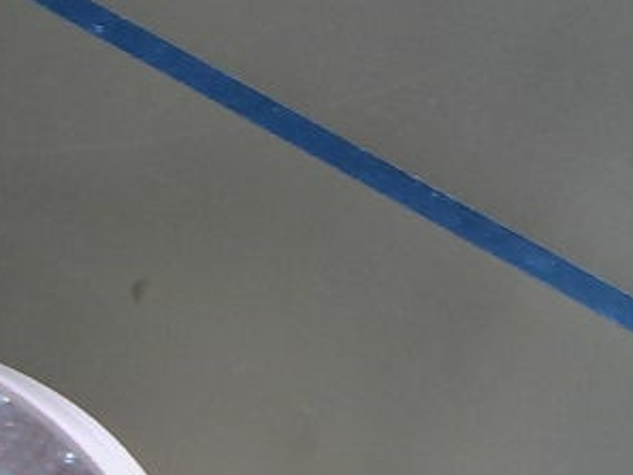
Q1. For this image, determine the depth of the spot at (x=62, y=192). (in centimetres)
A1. 34

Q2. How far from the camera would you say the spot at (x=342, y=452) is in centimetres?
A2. 33

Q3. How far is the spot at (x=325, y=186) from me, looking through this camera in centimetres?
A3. 33

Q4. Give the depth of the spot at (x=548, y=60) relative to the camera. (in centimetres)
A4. 32

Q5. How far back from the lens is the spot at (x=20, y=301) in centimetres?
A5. 34

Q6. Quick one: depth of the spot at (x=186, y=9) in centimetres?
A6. 34

